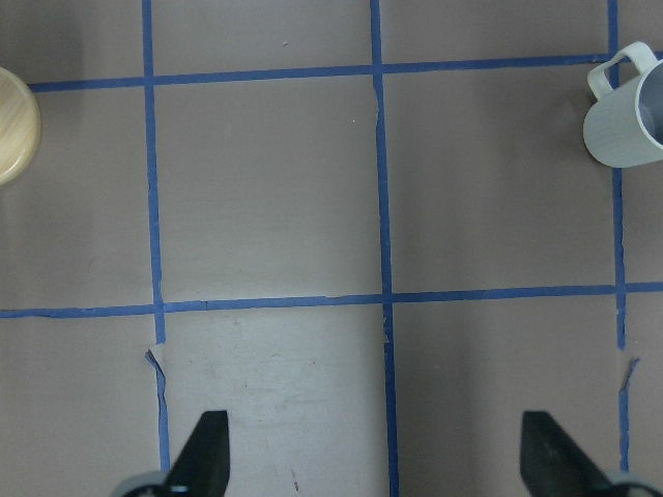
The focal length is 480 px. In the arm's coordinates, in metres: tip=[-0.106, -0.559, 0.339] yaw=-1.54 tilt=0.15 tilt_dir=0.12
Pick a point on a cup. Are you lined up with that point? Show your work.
Cup: at (623, 129)
Going straight down, the gripper lands at: (354, 318)
Offset right in the image ≈ 0.238 m
Offset up in the image ≈ 0.168 m
Image right, in the arm's axes = (cos(yaw), sin(yaw)) = (cos(-1.54), sin(-1.54)) = (0.031, -1.000)
Image up, in the arm's axes = (-sin(yaw), cos(yaw)) = (1.000, 0.031)
Move = offset right × image right + offset up × image up = 0.238 × (0.031, -1.000) + 0.168 × (1.000, 0.031) = (0.175, -0.233) m
Target = tip + move = (-0.106, -0.559) + (0.175, -0.233) = (0.069, -0.792) m
Distance to move = √(0.175² + (-0.233)²) = 0.291 m
Lined up (within 0.02 m)? 0.291 ≥ 0.02, so no
